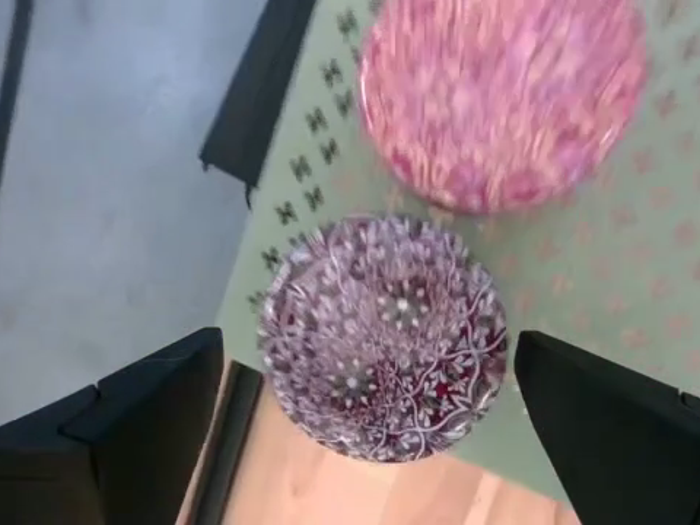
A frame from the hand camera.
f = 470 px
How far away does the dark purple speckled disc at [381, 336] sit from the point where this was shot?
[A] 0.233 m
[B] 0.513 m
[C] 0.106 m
[C] 0.106 m
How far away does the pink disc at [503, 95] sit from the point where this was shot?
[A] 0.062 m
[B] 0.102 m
[B] 0.102 m
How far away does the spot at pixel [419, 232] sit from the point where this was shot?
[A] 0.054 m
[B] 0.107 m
[B] 0.107 m
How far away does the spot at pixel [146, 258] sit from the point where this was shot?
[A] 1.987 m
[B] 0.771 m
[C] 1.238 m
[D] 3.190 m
[C] 1.238 m
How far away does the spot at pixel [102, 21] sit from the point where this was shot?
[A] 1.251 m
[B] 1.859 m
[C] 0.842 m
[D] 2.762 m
[A] 1.251 m
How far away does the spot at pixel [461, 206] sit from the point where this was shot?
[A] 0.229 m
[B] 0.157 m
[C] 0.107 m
[C] 0.107 m
